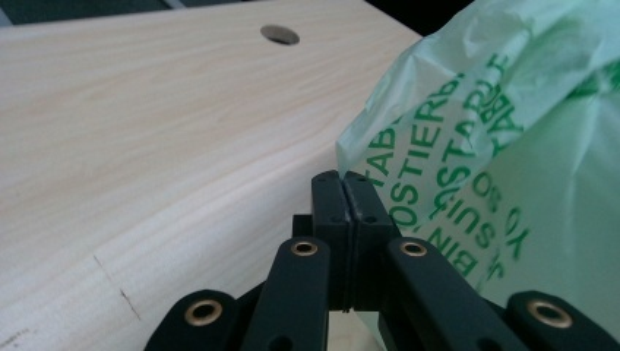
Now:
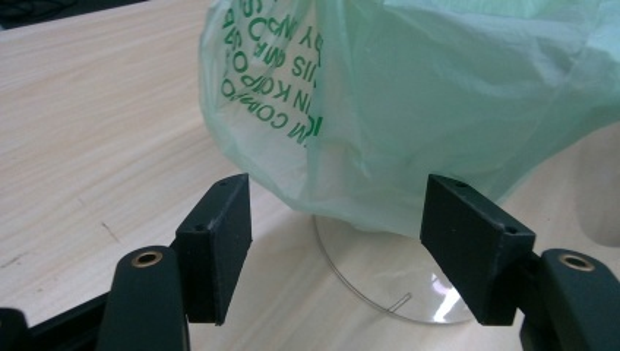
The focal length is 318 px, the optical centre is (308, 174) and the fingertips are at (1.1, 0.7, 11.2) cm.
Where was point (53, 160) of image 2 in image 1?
[64, 200]
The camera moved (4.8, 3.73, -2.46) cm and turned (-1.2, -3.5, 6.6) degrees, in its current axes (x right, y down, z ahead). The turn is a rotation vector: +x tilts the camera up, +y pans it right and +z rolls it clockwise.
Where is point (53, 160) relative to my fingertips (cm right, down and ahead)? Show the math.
Match in image 1: (64, 200)
Lens distortion: small
With the camera's turn undone = (64, 200) rotated by (1.2, 3.5, -6.6) degrees = (98, 218)
Disparity in y = 218 − 160 = 58 px
Pixels from centre = 218 − 174 = 44 px
Depth = (focal length × move down − pixels from centre × move ahead) / disparity = (318 × 3.73 − 44 × (-2.46)) / 58 = (1186.14 − (-108.24)) / 58 = 1294.38 / 58 = 22.3 cm
Right of the camera ≈ -18.1 cm
Down from the camera ≈ -1.0 cm
From the fingertips = (right, down, depth) − fingertips = (-18.1, -1.0, 22.3) − (1.1, 0.7, 11.2) = (-19.2, -1.7, 11.1) cm
Between the fingers? no
